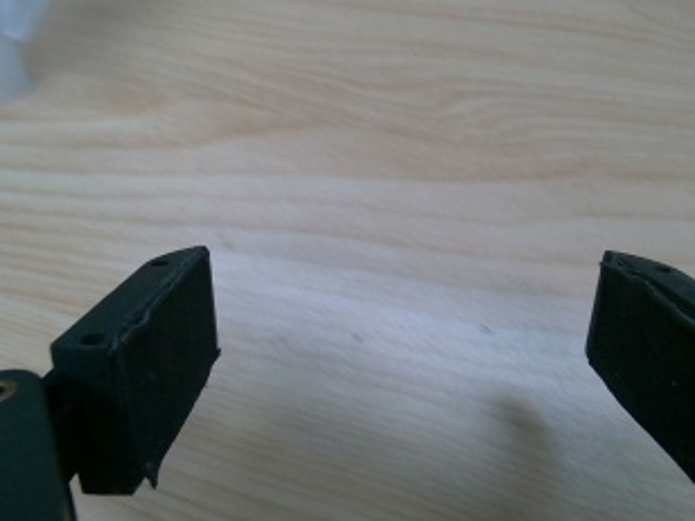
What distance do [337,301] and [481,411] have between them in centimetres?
4.5

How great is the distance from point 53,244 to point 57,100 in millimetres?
64

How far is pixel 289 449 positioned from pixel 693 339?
0.270 ft

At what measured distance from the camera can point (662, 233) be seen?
139 millimetres

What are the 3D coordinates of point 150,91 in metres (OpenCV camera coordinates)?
(-0.071, -0.061, 0.177)

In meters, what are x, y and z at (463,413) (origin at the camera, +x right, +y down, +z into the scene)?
(0.027, 0.036, 0.114)

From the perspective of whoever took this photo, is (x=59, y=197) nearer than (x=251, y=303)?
No

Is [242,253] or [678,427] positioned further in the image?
[242,253]

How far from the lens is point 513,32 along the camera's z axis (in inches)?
7.45

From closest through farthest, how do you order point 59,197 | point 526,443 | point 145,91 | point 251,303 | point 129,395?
point 129,395, point 526,443, point 251,303, point 59,197, point 145,91

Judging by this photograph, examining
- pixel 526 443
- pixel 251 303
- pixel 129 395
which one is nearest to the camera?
pixel 129 395

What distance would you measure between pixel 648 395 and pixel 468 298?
0.056 m

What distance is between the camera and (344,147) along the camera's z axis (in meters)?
0.159

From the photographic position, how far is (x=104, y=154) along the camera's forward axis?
161 mm

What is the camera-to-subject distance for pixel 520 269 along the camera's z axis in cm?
13.4

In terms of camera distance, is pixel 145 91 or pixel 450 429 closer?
pixel 450 429

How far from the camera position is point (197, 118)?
0.553 feet

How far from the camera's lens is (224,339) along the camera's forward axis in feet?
0.413

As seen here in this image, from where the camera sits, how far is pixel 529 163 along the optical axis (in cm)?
15.4

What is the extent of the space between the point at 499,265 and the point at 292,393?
65 mm

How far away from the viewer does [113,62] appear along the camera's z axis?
0.610ft

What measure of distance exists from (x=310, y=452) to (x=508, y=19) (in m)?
0.179

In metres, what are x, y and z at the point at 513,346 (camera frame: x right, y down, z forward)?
(0.042, 0.022, 0.123)
